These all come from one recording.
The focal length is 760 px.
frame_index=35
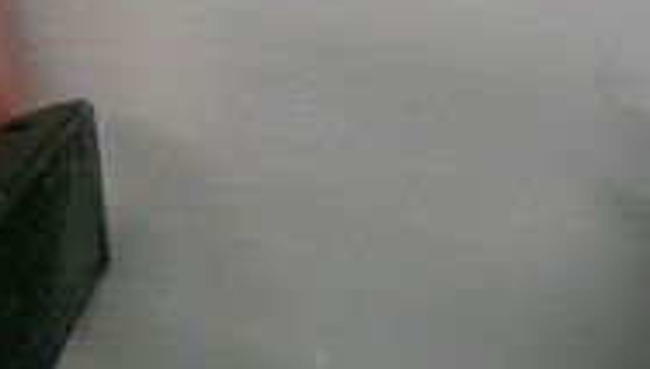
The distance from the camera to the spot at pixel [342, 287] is 10.2 cm.
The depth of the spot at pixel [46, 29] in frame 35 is 11.7 cm.
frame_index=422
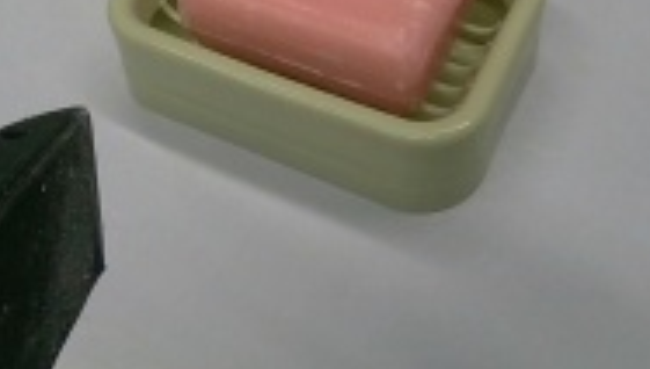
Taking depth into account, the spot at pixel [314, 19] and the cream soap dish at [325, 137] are 3.3 cm apart.
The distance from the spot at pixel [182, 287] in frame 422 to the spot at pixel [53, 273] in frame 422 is 12.9 cm.
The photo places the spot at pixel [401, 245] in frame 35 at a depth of 10.4 cm.
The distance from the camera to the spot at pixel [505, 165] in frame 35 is 10.8 cm.
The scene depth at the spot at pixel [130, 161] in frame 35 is 10.9 cm.
